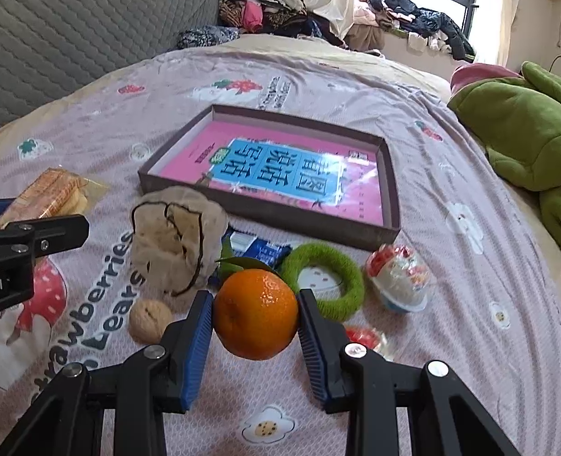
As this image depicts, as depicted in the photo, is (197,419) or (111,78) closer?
(197,419)

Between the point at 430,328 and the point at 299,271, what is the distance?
0.134m

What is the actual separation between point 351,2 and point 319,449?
2.742 m

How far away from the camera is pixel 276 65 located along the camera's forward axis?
0.764 meters

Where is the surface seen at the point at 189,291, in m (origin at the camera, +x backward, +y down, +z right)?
(-0.189, 0.045, -0.064)

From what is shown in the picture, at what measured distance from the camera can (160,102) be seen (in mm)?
503

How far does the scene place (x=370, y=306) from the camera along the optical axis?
0.770 ft

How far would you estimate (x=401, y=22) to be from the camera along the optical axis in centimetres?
201.5

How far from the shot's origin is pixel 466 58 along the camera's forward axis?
1980mm

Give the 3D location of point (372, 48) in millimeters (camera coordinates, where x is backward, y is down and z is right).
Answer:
(-2166, -1684, 911)

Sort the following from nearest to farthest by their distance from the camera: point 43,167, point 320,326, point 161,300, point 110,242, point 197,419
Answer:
point 320,326 < point 197,419 < point 161,300 < point 110,242 < point 43,167

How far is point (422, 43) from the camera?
2.027m

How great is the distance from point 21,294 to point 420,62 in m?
3.068

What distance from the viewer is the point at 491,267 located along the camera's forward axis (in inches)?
10.97

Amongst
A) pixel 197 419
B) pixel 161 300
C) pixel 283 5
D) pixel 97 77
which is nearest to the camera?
pixel 197 419

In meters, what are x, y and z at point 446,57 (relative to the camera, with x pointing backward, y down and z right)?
(-2.050, -1.664, 1.693)

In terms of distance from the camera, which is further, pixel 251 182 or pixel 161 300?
pixel 251 182

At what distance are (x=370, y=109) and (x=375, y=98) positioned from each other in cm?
9.5

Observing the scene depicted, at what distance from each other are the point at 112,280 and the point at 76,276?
0.042 metres

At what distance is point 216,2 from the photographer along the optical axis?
133.7 centimetres

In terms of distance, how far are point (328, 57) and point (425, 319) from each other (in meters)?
1.213

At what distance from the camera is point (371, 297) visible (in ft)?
0.793
